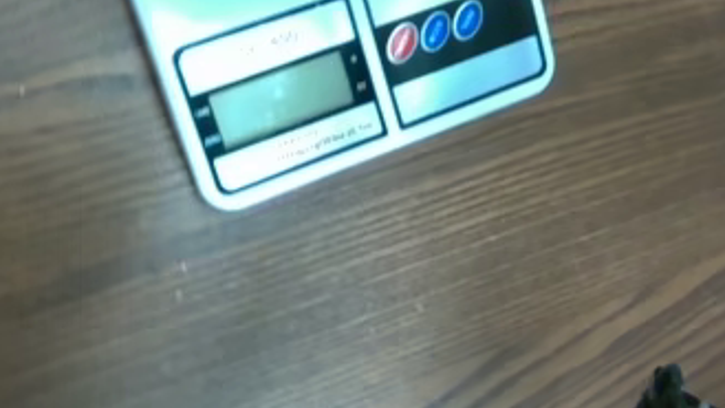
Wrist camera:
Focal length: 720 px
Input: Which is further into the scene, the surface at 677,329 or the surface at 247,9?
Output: the surface at 677,329
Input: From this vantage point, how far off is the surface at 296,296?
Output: approx. 28.5 cm
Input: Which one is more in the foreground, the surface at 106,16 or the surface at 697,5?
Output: the surface at 106,16
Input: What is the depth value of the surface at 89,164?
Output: approx. 25.5 cm
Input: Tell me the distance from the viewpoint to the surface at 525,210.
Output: approx. 31.5 cm
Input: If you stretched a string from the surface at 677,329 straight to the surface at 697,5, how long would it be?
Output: approx. 14.9 cm
